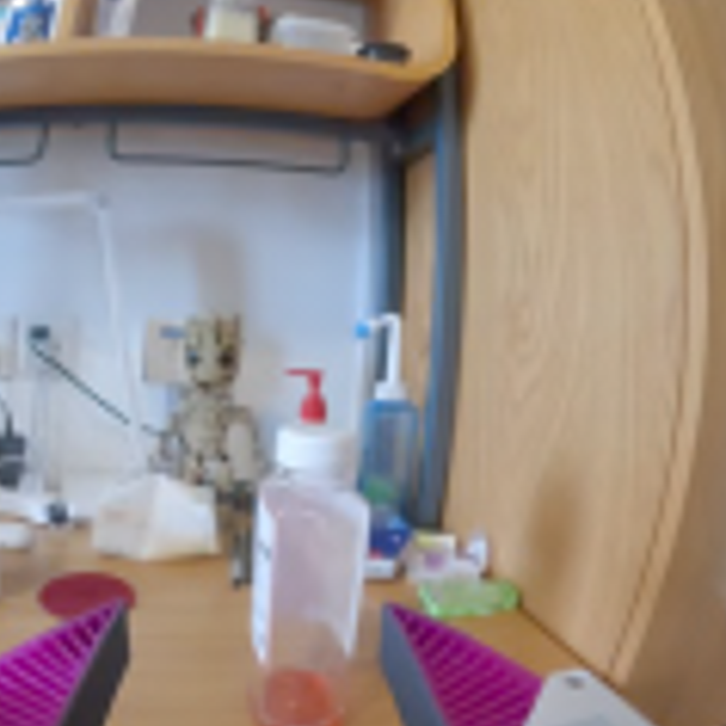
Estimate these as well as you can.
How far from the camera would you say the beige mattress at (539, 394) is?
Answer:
I can't answer that: there isn't a beige mattress in the photo.
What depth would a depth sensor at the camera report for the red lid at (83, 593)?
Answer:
The camera is 0.391 metres from the red lid at (83, 593).
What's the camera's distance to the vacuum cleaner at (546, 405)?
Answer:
I can't spot any vacuum cleaner.
